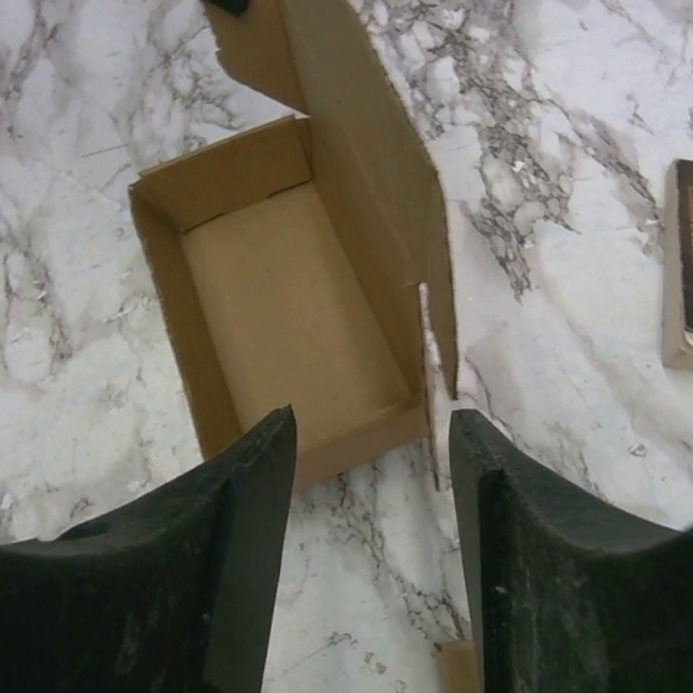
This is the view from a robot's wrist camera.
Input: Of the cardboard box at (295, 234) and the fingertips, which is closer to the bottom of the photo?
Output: the fingertips
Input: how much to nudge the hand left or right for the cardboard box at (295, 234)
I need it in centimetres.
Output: 5.2 centimetres to the left
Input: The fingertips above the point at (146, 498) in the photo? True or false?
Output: true
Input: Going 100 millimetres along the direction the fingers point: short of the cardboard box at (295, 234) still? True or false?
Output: true
